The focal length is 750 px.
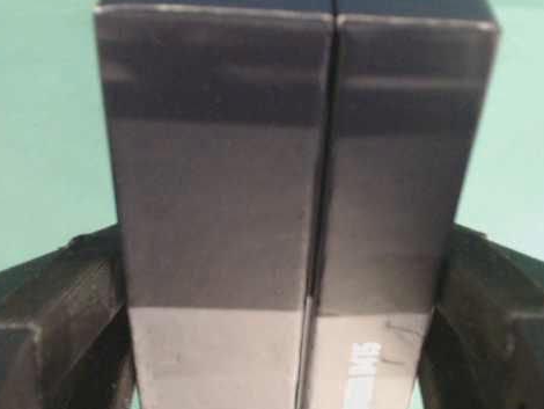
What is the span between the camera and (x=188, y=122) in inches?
3.90

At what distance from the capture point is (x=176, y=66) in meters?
0.093

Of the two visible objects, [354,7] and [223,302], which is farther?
[223,302]

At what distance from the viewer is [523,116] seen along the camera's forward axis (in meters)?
0.284

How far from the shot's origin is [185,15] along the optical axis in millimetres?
89

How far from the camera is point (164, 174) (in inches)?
4.12

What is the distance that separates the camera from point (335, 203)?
0.360 feet

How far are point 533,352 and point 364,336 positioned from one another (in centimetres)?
4.6

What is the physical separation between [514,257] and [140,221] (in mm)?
58

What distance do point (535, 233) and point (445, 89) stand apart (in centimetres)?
23.1

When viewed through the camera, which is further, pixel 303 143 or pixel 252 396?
pixel 252 396

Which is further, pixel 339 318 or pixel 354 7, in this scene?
pixel 339 318

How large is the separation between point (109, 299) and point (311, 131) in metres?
0.046

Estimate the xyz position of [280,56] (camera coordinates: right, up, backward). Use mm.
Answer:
(1, 18, -93)

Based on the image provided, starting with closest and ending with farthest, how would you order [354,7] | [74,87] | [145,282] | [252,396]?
[354,7]
[145,282]
[252,396]
[74,87]

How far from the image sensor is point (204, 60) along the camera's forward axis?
0.093 meters

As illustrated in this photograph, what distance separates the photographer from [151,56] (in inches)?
3.62

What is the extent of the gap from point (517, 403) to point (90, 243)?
0.074 metres

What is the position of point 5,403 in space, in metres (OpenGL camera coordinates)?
(-0.030, -0.022, -0.084)

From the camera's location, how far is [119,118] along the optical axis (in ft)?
0.319

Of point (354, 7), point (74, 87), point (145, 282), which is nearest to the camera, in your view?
point (354, 7)

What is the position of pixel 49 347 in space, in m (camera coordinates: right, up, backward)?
(-0.029, -0.018, -0.098)
